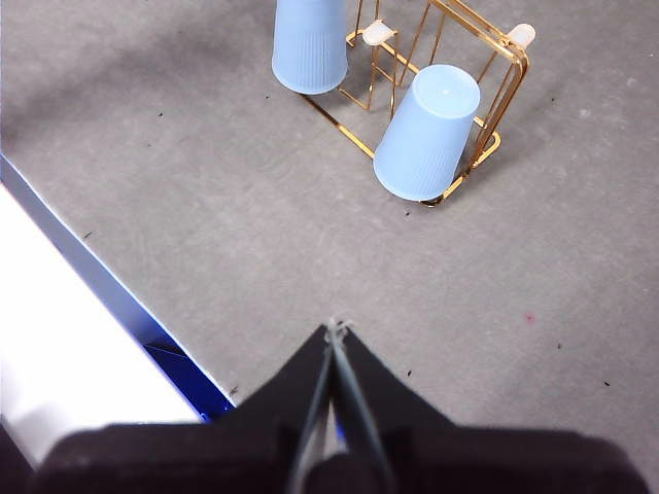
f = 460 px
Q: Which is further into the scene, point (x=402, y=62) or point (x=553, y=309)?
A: Point (x=402, y=62) is more distant.
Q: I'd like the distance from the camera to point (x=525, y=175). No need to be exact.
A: Point (x=525, y=175) sits about 517 mm away.
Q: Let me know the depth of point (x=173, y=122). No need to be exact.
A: I'd say 524 mm.
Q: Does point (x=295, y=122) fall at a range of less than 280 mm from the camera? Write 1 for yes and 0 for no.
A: 0
